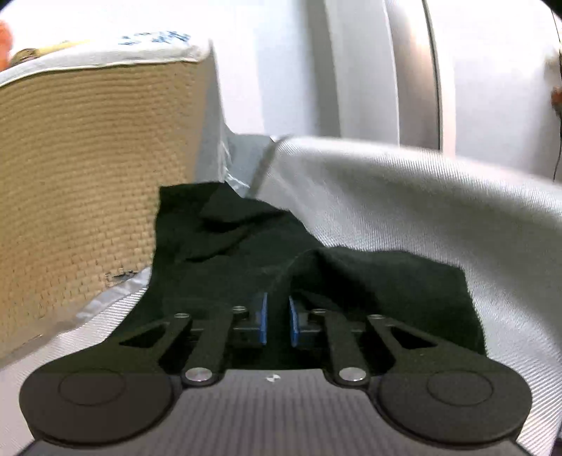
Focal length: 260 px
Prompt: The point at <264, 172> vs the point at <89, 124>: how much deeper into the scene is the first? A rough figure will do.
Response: Approximately 15 cm.

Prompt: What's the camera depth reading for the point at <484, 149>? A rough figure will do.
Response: The camera is 61 cm from the point at <484, 149>.

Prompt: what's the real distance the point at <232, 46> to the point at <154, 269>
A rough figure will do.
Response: Straight line: 60 cm.

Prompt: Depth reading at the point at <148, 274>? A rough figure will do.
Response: Looks like 37 cm.

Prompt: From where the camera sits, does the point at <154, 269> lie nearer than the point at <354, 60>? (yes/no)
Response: yes

